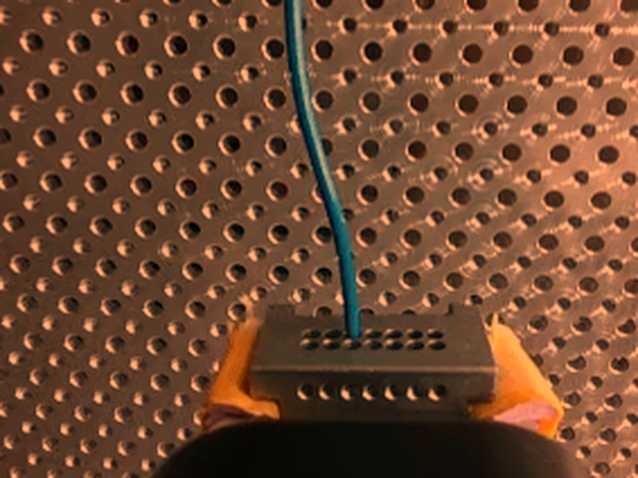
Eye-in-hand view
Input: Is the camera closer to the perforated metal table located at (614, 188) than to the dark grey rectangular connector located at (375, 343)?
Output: No
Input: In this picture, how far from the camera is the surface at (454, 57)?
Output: Around 0.274 m
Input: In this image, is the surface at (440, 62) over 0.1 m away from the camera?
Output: Yes
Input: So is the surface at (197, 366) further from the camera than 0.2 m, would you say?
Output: Yes
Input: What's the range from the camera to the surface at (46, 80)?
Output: Around 0.295 m
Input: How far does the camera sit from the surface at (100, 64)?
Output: Around 0.291 m
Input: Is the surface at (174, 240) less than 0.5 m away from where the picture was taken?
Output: Yes
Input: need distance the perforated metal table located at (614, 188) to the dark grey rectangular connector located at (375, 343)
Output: Around 0.206 m
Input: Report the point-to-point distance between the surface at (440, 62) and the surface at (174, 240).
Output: Around 0.141 m
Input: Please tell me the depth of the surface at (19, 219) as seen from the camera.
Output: Around 0.321 m
